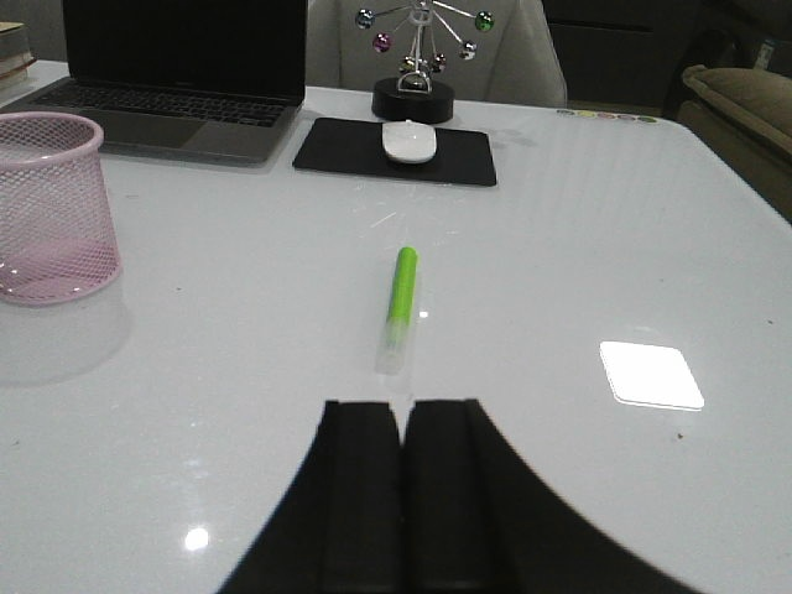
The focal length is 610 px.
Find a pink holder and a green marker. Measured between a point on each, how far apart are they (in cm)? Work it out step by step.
Pink holder: at (58, 248), depth ≈ 38.1 cm
Green marker: at (400, 309), depth ≈ 40.2 cm
Difference in the image plane ≈ 21.6 cm
Depth difference = 40.2 - 38.1 = 2.1 cm
Total distance = √(difference in the image plane² + depth difference²) = √(21.6² + 2.1²) = 21.7 cm
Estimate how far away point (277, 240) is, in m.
0.49
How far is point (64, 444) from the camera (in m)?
0.30
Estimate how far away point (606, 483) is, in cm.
30.8
